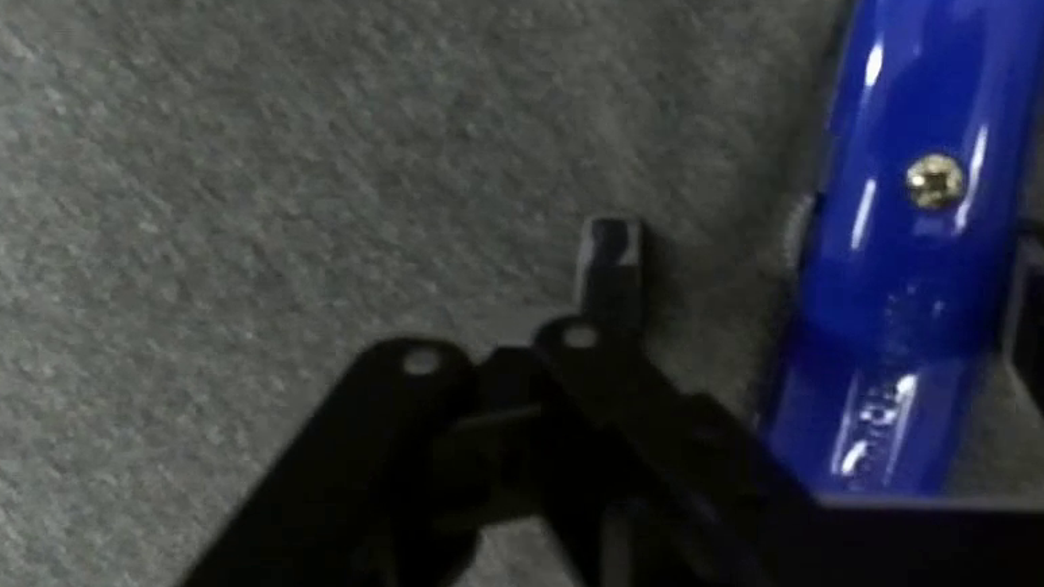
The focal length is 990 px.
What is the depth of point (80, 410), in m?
0.169
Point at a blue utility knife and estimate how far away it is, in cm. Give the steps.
Pixel: (909, 238)
Edges: (827, 129), (1023, 174)
Size in pixels = sqrt((1023 - 827)^2 + (174 - 129)^2) = 201 px
Real size ≈ 3.1 cm
Depth = focal length * real size / size in pixels = 990 * 3.1 / 201 = 15.3 cm
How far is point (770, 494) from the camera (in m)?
0.089
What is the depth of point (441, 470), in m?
0.107
